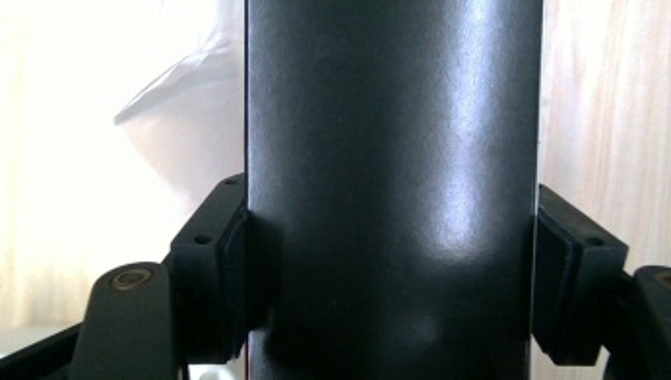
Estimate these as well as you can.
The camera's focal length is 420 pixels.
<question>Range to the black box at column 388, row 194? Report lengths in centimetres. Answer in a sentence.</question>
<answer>The camera is separated from the black box at column 388, row 194 by 8.3 centimetres.</answer>
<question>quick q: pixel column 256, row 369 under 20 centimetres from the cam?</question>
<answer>Yes</answer>
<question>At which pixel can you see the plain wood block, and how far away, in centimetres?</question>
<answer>I can't find the plain wood block in this picture.</answer>
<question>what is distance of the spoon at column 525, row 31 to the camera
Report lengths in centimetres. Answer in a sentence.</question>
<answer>I don't see any spoon in this image.</answer>
